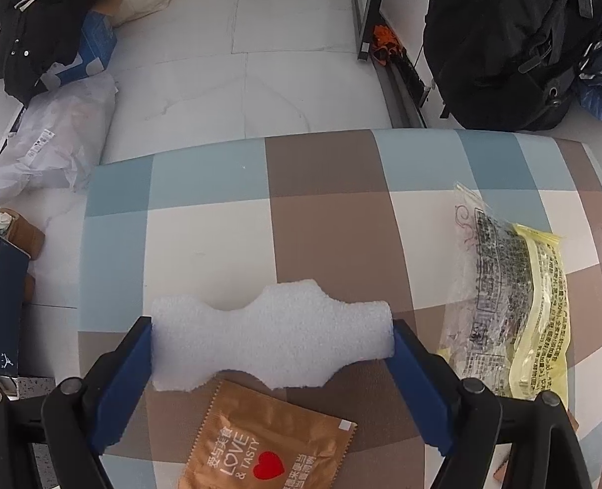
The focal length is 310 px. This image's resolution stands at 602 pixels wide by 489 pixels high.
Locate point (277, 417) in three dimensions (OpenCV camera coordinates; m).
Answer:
(-0.008, 0.073, 0.116)

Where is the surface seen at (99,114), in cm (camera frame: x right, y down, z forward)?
(-50.7, -33.9, 61.2)

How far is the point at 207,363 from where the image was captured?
10.3 cm

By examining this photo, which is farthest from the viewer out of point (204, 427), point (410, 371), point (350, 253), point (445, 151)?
point (445, 151)

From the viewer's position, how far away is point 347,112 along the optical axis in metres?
0.75

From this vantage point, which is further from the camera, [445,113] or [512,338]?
[445,113]

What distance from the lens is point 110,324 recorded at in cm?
12.4

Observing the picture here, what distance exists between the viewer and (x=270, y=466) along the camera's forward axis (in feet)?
0.35

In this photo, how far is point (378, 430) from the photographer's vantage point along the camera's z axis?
0.12 metres

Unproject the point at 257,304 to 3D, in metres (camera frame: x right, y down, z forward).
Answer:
(-0.016, 0.023, 0.114)

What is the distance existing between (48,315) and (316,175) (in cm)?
69.0

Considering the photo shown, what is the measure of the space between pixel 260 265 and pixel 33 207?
0.83 meters

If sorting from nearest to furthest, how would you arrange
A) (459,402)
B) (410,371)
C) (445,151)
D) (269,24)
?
(459,402) → (410,371) → (445,151) → (269,24)

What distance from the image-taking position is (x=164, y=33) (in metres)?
0.87

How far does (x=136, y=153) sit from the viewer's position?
0.66 metres

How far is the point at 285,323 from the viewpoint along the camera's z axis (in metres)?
0.11

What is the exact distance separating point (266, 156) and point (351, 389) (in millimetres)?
125

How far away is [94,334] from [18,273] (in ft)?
1.65

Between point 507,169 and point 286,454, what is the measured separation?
216 mm

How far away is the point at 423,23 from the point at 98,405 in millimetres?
913

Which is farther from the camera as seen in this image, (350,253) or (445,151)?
(445,151)

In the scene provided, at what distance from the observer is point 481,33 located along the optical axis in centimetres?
26.4
